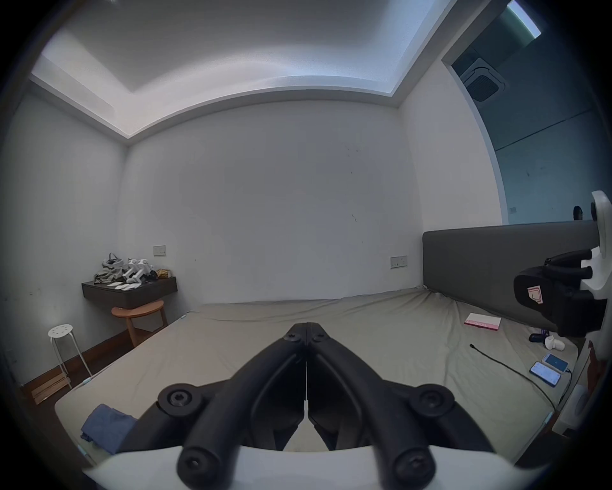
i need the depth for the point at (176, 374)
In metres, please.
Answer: 0.47 meters
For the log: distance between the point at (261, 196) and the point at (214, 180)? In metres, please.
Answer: 0.47 meters
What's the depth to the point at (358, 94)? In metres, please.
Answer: 1.30 meters
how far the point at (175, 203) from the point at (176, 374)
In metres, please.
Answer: 1.45 meters
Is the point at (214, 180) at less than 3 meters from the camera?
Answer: Yes
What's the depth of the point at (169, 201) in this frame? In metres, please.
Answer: 1.36 meters
